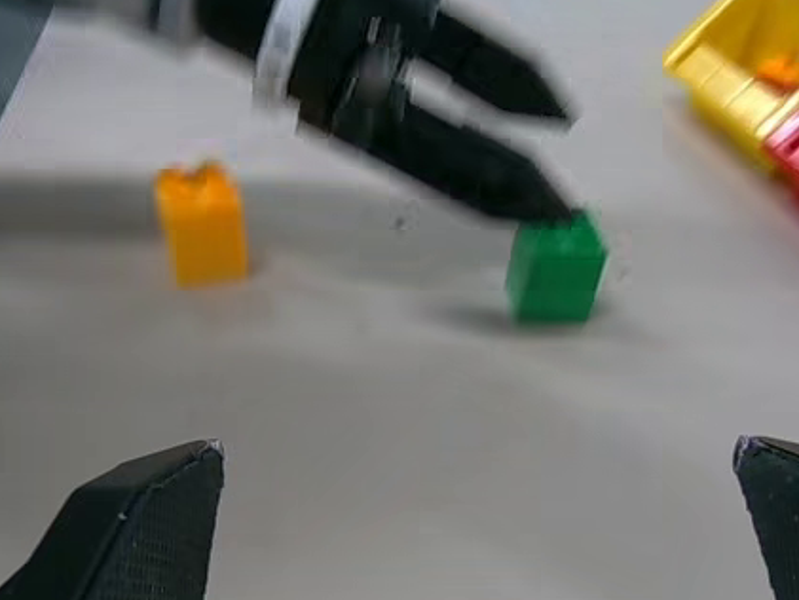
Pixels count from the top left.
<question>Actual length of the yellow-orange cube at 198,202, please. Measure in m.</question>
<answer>0.044 meters</answer>
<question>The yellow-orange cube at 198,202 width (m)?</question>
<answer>0.030 meters</answer>
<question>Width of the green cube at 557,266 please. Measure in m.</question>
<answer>0.036 meters</answer>
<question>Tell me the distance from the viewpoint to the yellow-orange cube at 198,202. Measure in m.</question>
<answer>0.286 meters</answer>
